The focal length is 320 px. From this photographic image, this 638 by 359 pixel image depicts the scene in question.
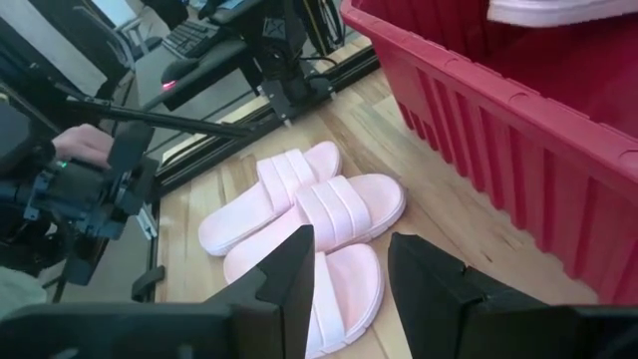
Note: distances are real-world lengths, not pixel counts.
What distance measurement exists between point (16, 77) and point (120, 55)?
12.092 ft

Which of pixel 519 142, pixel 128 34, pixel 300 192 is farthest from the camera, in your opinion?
pixel 128 34

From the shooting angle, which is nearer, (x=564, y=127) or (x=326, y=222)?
(x=564, y=127)

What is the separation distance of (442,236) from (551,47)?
353 mm

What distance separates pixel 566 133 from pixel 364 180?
0.933 ft

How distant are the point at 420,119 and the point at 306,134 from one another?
0.242 m

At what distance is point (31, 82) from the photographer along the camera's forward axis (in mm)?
481

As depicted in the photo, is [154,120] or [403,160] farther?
[154,120]

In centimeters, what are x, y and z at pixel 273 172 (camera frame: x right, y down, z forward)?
(-6.8, -1.3, 47.8)

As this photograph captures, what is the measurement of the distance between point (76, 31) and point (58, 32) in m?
0.149

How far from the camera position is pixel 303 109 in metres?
0.650

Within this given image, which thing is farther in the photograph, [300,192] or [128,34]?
[128,34]

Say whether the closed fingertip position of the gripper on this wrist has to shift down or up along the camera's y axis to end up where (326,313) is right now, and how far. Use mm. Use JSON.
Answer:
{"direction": "down", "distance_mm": 110}

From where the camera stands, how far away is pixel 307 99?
0.649m

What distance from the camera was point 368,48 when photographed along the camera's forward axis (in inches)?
27.55

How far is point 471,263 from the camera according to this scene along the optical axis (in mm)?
334

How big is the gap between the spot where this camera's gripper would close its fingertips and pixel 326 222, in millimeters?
266

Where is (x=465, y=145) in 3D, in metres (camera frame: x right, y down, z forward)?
(0.153, -0.038, 0.337)

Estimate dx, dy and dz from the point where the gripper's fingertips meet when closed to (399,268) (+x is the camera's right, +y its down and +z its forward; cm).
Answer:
(1.2, 0.6, -1.8)

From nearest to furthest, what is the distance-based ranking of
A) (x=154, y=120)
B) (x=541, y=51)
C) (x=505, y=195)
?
(x=505, y=195)
(x=541, y=51)
(x=154, y=120)

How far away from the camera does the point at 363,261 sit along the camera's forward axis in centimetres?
35.3

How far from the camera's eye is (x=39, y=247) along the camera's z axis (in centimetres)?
64.2

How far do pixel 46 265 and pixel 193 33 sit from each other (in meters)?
0.804

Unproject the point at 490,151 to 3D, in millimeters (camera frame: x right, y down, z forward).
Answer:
(157, -27, 293)

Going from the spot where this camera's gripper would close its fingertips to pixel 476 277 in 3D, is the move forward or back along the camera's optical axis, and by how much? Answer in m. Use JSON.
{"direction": "back", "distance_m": 0.041}

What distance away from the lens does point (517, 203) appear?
0.300 metres

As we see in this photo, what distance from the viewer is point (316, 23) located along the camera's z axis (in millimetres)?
1545
